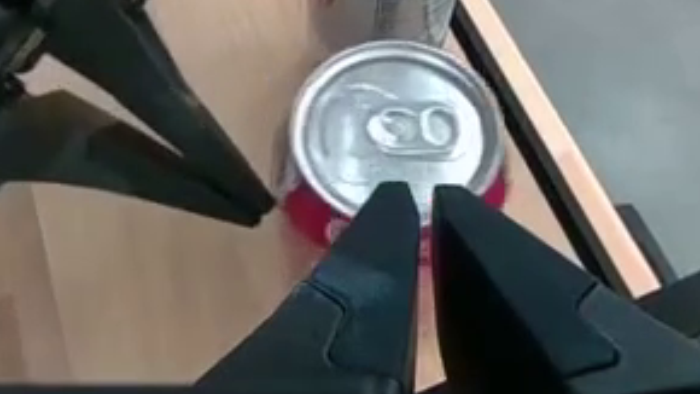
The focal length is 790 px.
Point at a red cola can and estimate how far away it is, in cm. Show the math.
Pixel: (394, 119)
Endpoints: (287, 130), (504, 166)
Size in pixels = √((504 - 287)² + (166 - 130)²) = 220 px
Actual size ≈ 5.5 cm
Depth = focal length · actual size / size in pixels = 790 · 5.5 / 220 = 19.8 cm
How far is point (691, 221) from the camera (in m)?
1.253
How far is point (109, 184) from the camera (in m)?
0.205
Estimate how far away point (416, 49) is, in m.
0.213
